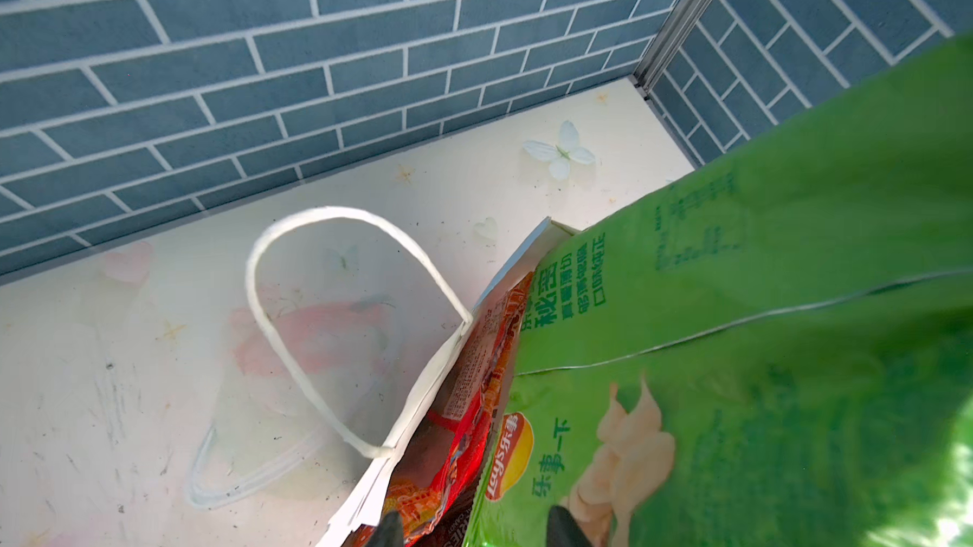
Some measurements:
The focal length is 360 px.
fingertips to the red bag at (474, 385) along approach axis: 13.4 centimetres
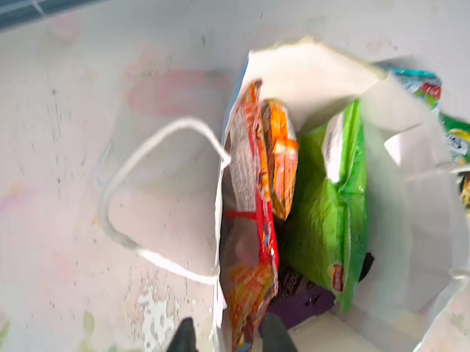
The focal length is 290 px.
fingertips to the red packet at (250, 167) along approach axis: 15.4 centimetres
